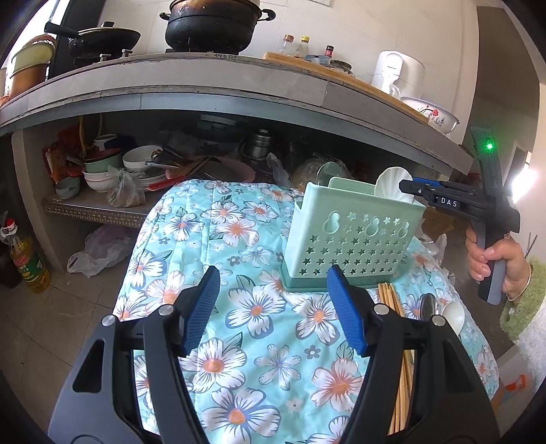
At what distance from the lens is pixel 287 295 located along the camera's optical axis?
0.253 m

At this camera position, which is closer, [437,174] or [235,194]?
[235,194]

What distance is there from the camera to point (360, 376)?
0.552 ft

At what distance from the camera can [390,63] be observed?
55.1 centimetres

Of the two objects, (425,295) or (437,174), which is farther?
(437,174)

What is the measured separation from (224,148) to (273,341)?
0.746m

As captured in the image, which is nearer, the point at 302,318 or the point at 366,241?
the point at 302,318

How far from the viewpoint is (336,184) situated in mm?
276

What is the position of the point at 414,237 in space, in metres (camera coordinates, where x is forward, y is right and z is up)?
(0.448, 0.360, -0.053)

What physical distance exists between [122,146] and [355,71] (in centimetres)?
113.8

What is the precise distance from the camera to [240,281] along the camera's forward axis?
25.1 cm

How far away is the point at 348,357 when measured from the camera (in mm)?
190

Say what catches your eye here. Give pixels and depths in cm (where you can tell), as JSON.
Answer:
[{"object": "mint green utensil caddy", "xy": [351, 236], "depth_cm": 24.0}, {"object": "oil bottle", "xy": [29, 263]}, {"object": "floral cloth", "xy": [239, 239], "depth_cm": 31.5}, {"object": "metal spoon", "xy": [428, 306], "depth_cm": 24.4}, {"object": "concrete counter", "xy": [239, 82], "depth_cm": 31.4}, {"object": "white spoon", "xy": [456, 316]}]

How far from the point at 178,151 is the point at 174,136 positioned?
8.2 centimetres

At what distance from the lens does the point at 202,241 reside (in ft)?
0.960

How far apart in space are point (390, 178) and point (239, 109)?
0.308 m

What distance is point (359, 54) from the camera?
719mm

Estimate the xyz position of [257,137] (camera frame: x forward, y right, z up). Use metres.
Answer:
(0.807, -0.070, 0.323)
